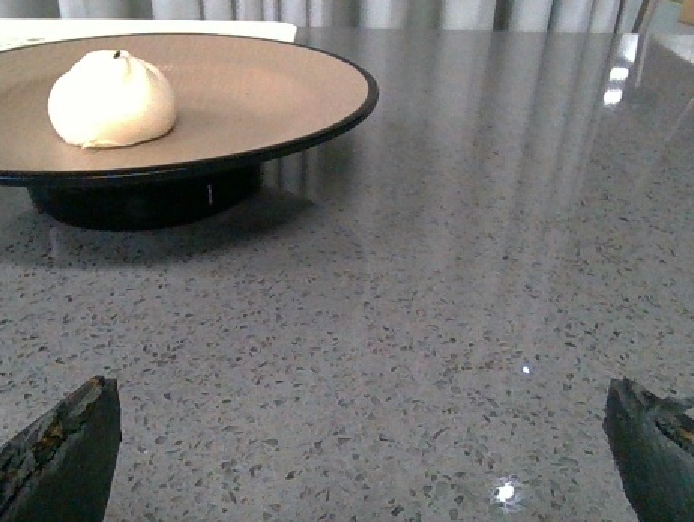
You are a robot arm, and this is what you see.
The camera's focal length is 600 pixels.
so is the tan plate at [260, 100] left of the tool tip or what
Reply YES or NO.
YES
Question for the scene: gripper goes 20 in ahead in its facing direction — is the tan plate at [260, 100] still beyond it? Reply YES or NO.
NO
